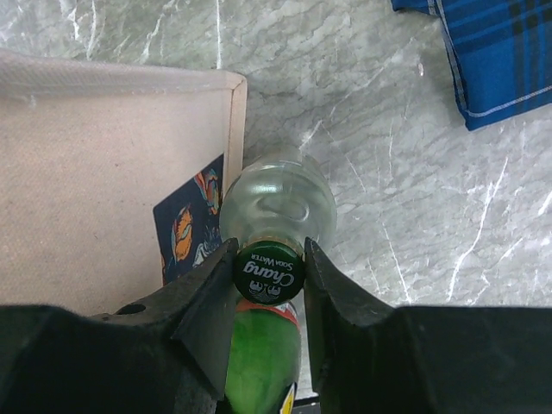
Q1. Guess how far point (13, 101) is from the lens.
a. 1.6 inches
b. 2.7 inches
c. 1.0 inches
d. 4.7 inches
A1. b

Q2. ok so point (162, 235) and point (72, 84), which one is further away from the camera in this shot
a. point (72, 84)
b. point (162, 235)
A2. b

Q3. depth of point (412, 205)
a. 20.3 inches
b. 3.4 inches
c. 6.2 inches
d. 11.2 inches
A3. d

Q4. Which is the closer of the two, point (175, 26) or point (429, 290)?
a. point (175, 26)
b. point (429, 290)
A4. a

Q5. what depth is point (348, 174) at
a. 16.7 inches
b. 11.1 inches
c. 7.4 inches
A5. b

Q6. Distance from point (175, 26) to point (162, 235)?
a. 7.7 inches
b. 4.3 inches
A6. a

